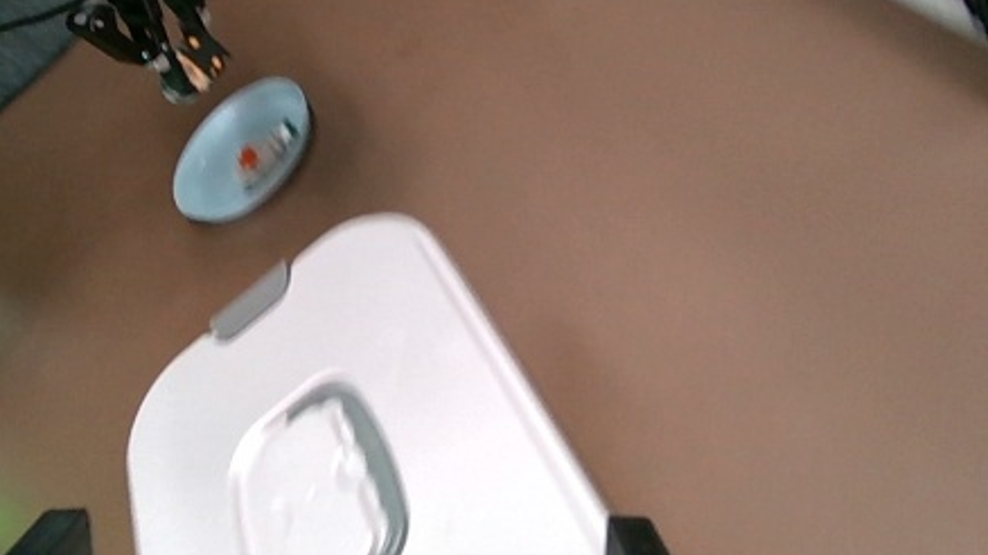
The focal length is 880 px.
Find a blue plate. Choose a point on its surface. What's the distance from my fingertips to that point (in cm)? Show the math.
Where the fingertips would meet: pixel (358, 534), depth ≈ 16.4 cm
Blue plate: pixel (242, 154), depth ≈ 93.7 cm
Forward = object depth − fingertip depth = 93.7 − 16.4 = 77.3 cm
Right of the fingertips ≈ -17.5 cm
Down from the fingertips ≈ -12.6 cm
Straight-line distance = √(forward² + right² + down²) = √(77.3² + (-17.5)² + (-12.6)²) = 80.3 cm
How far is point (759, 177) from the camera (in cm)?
59.3
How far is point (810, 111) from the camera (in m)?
0.601
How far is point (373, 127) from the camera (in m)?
0.868
